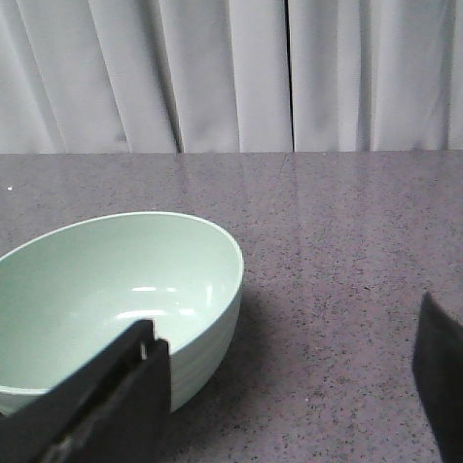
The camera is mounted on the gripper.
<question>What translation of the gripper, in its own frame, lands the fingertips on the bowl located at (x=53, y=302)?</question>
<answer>Left 0.194 m, then down 0.137 m, then forward 0.256 m</answer>
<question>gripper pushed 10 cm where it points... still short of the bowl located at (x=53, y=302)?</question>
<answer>Yes</answer>
